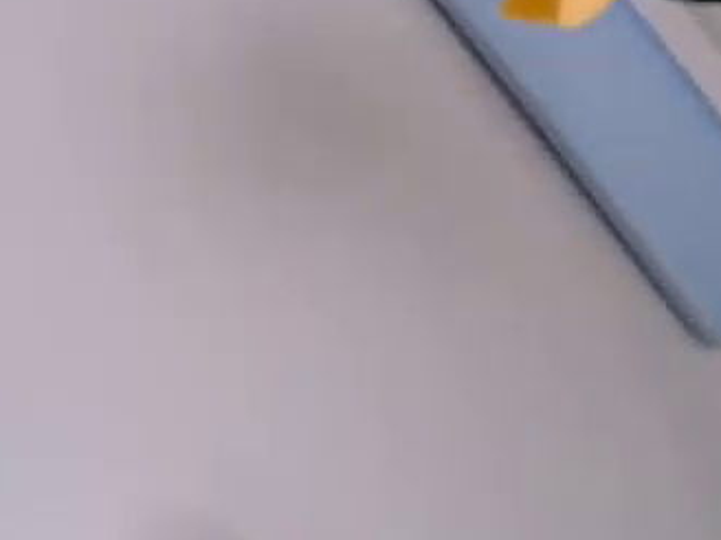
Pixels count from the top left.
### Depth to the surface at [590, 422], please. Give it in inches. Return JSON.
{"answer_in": 17.9}

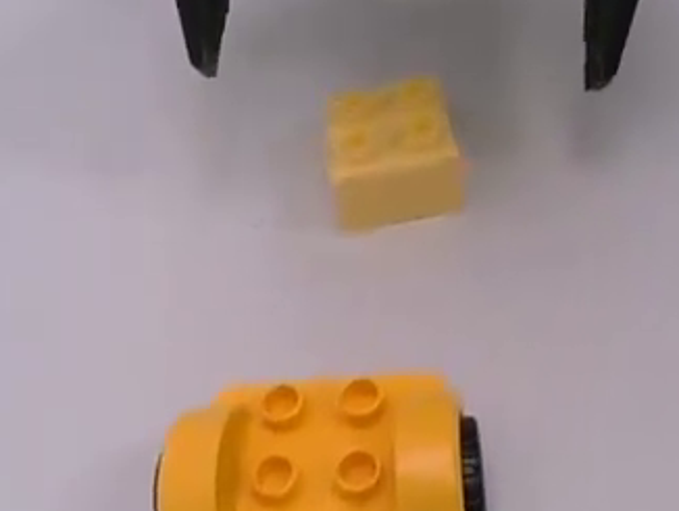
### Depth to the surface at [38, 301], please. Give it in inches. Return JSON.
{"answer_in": 8.9}

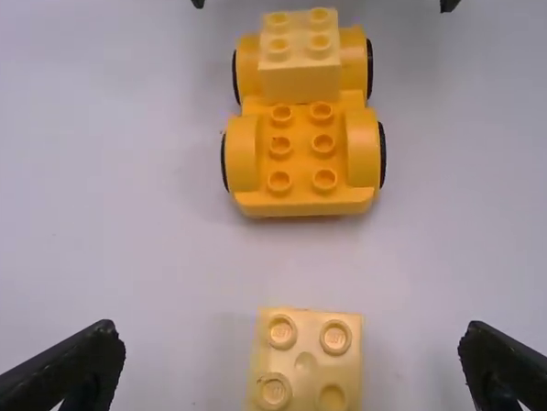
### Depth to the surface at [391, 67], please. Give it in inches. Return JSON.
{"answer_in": 7.1}

